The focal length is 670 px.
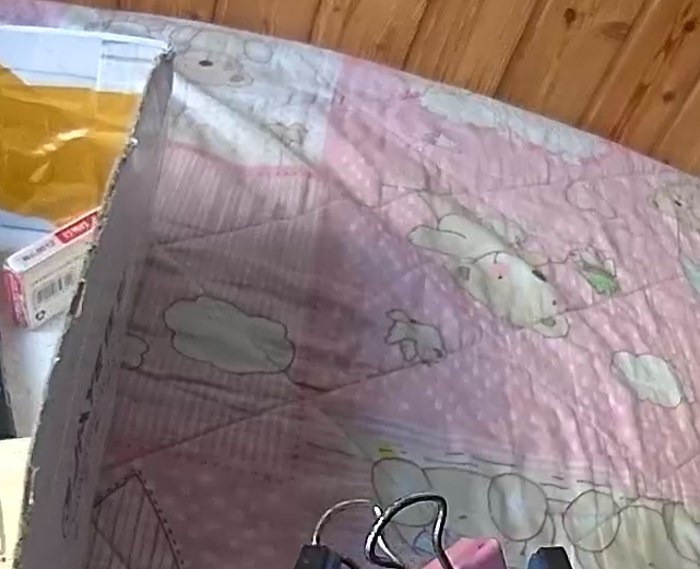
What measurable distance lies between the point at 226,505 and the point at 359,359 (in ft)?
0.358

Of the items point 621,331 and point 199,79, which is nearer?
point 621,331

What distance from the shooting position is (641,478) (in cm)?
32.7

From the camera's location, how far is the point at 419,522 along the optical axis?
0.276m

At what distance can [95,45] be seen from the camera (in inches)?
10.72

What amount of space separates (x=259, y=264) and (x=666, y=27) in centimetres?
45.4

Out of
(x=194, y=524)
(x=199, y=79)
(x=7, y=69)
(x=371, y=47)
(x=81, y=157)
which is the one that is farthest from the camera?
(x=371, y=47)

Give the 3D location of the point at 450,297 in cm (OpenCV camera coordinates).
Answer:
(5.7, 0.7, 38.5)

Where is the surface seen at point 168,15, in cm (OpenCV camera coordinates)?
(-16.7, -24.7, 56.6)

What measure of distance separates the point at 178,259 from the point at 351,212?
112 millimetres

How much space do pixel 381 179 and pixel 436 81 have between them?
0.192 meters

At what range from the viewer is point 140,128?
231 mm

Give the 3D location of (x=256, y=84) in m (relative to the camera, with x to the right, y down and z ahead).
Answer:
(-0.075, -0.158, 0.513)

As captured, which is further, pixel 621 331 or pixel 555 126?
pixel 555 126

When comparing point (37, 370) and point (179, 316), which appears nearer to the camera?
point (37, 370)

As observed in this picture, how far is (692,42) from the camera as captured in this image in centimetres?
56.0

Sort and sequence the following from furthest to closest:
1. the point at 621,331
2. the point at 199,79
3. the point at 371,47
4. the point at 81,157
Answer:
the point at 371,47 → the point at 199,79 → the point at 621,331 → the point at 81,157

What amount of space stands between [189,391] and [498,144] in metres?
0.359

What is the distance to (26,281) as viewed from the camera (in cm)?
27.7

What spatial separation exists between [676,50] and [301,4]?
35.0cm

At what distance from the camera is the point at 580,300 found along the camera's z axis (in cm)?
42.8

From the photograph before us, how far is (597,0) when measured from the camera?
54.5cm

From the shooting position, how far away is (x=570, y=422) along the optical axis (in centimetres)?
34.3
